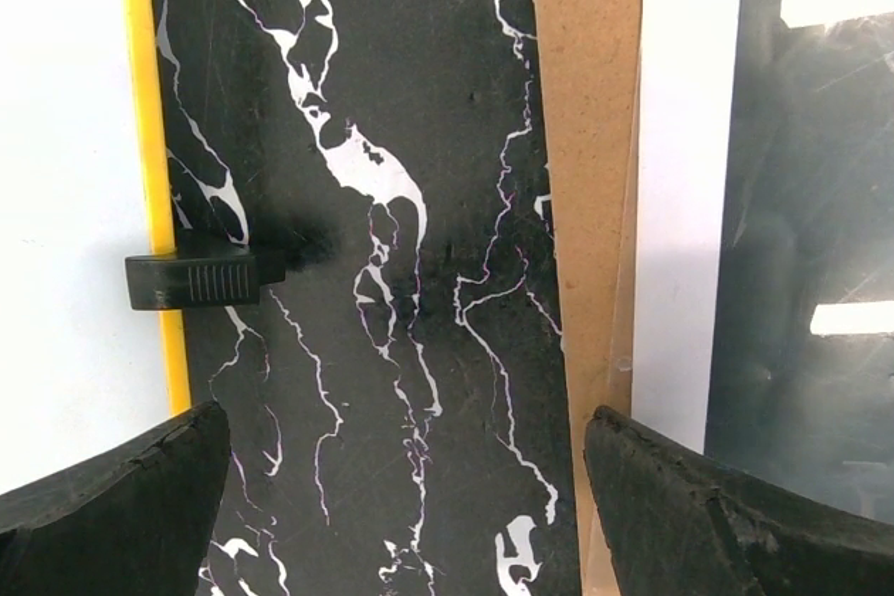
Q1. Checking: how far is the black clip at (190, 278) from my camera right now?
[A] 15.0cm [B] 26.8cm [C] 47.7cm [D] 8.4cm
A1. A

Q2. Is the gripper going to be short of the brown backing board at (585, 210) even after moving 5cm in the direction it points?
[A] No [B] Yes
A2. A

Q3. What left-right shift would put the TCP in line with the brown backing board at (585, 210)?
[A] right by 3.9cm [B] left by 3.9cm
A3. A

Q4. Would the gripper have to move left or right to meet the black clip at (190, 278)?
[A] left [B] right
A4. A

